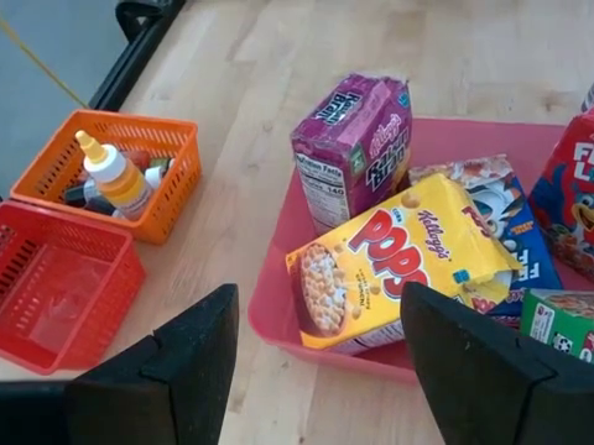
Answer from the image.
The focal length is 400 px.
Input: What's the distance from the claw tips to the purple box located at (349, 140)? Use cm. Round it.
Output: approximately 14 centimeters
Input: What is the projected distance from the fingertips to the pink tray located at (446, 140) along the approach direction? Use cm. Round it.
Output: approximately 21 centimeters
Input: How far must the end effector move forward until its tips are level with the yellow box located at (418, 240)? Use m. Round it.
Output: approximately 0.12 meters
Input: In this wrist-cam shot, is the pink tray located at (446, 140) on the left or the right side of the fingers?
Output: right
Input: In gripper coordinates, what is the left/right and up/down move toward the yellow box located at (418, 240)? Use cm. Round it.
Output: right 7 centimeters, then down 3 centimeters
